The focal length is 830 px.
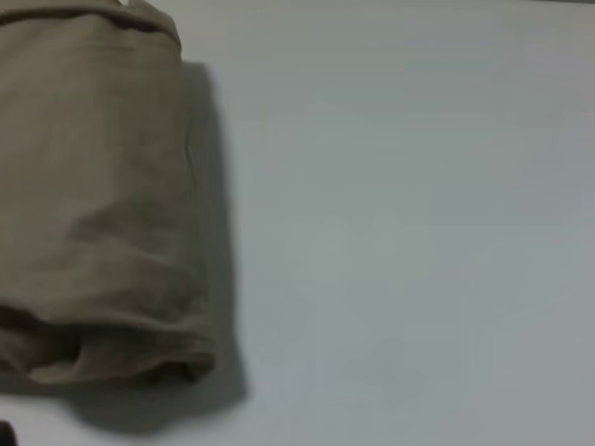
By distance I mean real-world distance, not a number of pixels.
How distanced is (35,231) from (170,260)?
5.9 centimetres

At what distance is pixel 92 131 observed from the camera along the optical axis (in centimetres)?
42.4

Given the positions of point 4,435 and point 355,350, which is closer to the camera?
point 4,435

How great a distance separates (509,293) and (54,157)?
250 mm

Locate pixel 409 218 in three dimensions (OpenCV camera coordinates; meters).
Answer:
(0.067, -0.003, 0.501)

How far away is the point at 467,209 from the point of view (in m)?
0.51

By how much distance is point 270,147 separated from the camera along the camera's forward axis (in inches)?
21.39

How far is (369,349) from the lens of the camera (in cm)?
43.5

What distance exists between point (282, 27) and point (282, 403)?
0.33 meters

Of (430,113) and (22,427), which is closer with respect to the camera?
(22,427)

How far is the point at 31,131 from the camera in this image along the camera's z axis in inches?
16.32

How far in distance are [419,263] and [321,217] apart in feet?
0.21

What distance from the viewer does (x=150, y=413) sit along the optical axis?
40.0cm

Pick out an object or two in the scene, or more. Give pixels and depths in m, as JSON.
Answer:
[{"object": "khaki jeans", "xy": [22, 186], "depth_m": 0.388}]

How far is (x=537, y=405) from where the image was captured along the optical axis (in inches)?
16.32

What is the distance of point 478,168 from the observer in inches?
20.99

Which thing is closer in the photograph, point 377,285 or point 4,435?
point 4,435

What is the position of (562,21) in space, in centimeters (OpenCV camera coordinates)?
(20.2, -15.3, 64.7)
